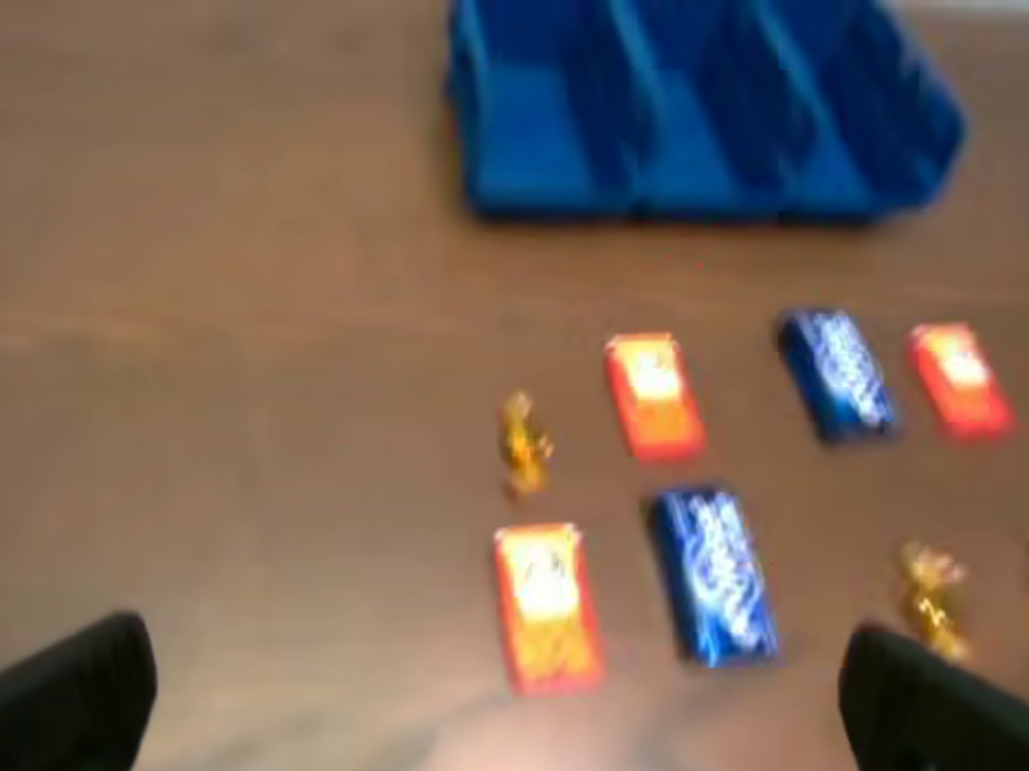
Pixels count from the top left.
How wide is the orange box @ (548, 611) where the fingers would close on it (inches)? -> roughly 1.5 in
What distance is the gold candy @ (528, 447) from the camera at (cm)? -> roughly 34.9 cm
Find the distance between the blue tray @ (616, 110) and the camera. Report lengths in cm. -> roughly 41.4 cm
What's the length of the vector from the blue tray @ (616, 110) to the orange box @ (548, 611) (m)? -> roughly 0.285 m
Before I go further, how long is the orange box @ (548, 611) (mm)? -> roughly 70 mm
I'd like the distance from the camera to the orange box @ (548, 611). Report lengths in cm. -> roughly 30.8 cm
